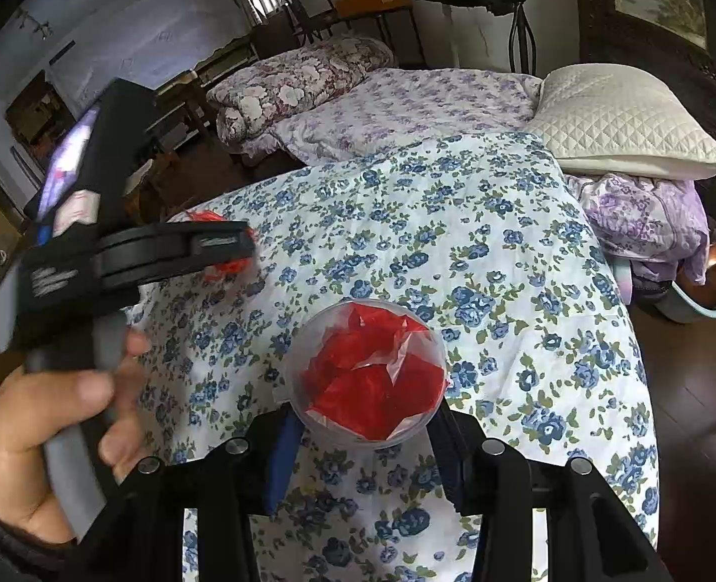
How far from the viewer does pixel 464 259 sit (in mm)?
191

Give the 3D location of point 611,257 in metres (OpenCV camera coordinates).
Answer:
(0.357, -0.055, 0.326)

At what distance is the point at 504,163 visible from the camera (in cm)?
24.0

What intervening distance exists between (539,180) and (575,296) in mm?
116

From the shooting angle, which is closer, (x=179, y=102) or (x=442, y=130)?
(x=442, y=130)

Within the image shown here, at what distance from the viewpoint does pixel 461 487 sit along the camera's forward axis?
0.062 m

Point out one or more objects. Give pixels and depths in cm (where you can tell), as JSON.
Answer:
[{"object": "copper pot", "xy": [705, 291]}, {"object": "bedspread", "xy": [465, 220], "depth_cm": 21.1}, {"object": "clear plastic cup", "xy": [315, 331]}, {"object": "red netting", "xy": [225, 268]}, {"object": "white quilted pillow", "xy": [625, 120]}]

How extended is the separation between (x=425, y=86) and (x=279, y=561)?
1.247 metres

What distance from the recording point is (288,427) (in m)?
0.089

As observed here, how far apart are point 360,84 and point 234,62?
90.16 inches

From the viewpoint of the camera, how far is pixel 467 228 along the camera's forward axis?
8.17 inches

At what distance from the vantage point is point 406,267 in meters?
0.201

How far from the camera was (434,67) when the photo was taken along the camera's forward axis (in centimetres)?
130.0

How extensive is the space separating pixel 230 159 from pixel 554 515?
2.211m

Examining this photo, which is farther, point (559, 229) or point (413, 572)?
point (559, 229)

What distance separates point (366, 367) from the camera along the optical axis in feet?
0.349

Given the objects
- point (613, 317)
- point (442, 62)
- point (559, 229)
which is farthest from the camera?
point (442, 62)

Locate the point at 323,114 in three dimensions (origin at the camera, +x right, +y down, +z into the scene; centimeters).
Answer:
(-12.4, -61.6, 94.7)
